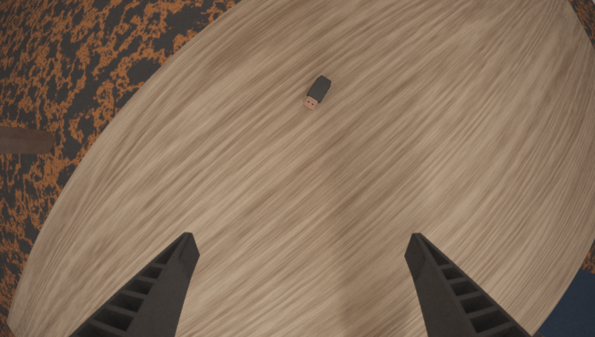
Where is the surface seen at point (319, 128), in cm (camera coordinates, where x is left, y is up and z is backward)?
(-2.4, 4.4, -27.7)

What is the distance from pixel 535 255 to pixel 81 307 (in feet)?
2.607

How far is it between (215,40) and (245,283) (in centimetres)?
29.6

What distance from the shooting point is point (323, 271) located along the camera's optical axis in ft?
0.926

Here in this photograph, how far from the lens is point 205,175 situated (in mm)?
275

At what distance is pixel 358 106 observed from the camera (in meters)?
0.278

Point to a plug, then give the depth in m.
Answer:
(317, 92), 0.266 m

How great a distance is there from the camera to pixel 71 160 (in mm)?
1056

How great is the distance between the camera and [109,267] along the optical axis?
27.5cm

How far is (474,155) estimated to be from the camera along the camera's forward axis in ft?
0.931

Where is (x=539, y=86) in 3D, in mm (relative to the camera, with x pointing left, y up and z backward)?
(-422, 144, -285)

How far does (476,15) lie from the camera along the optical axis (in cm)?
27.8

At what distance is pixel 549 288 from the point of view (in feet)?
0.982

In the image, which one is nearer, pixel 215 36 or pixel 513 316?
pixel 215 36

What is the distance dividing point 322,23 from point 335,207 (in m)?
0.219

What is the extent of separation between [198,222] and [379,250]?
216mm
